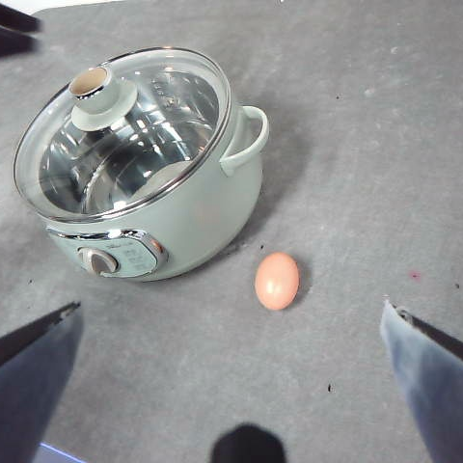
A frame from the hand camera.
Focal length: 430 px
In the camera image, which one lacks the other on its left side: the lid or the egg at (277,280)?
The lid
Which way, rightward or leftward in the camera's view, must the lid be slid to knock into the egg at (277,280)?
Rightward
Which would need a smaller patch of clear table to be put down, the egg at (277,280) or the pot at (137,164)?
The egg
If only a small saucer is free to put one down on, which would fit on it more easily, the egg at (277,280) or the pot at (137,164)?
The egg
